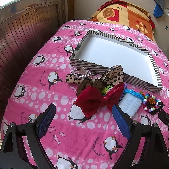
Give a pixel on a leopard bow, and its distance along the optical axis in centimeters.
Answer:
(113, 76), 18.0 centimeters

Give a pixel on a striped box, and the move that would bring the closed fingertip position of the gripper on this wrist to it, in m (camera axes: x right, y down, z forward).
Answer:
[134,79], offset (0.146, -0.050, 0.070)

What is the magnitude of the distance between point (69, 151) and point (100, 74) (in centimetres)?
22.4

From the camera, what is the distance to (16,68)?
28.9 cm

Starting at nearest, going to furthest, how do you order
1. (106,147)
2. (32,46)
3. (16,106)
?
(106,147) → (16,106) → (32,46)

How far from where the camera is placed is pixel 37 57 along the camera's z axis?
25.8 centimetres

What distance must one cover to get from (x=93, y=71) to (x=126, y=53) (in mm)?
200

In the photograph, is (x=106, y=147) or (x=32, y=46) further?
(x=32, y=46)

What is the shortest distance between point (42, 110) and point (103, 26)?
0.55 metres

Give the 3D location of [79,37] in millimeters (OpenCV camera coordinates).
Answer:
(-25, -229, 339)

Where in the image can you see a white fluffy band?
(131, 103)

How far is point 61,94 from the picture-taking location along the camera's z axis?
19.7 cm

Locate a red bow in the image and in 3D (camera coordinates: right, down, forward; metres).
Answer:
[92,100], at (0.016, 0.030, 0.149)

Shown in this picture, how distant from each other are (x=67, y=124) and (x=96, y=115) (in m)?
0.07

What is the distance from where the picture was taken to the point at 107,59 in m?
0.27

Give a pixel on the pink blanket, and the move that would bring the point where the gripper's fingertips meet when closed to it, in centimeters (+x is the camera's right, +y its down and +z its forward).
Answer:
(58,130), offset (-5.7, 6.7, 2.4)

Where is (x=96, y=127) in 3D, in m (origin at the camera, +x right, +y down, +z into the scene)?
(0.028, 0.098, 0.163)

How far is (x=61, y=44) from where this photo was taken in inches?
11.59

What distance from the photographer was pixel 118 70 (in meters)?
0.17

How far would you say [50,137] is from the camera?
0.14m

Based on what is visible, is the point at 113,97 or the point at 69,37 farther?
the point at 69,37

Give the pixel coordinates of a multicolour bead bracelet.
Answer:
(150, 103)

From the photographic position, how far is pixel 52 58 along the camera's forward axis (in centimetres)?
25.5
